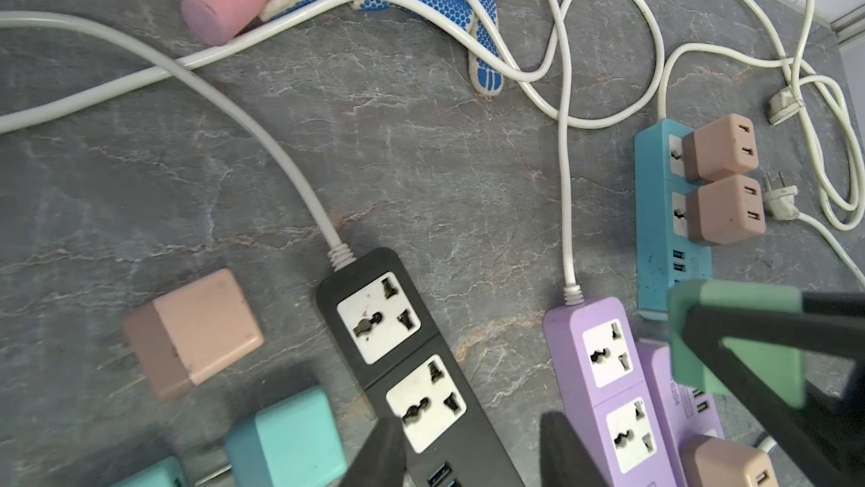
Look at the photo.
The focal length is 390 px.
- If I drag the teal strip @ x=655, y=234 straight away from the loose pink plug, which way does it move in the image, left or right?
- Right.
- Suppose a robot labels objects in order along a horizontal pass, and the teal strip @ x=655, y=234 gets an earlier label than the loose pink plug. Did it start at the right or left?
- Right.
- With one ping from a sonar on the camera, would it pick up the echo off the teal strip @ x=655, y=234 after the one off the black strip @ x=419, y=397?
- Yes.
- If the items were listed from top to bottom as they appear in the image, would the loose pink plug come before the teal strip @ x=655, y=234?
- No.
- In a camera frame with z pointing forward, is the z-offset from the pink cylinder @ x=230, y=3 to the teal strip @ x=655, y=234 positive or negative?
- Positive.
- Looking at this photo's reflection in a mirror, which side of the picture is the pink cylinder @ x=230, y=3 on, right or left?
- Right.
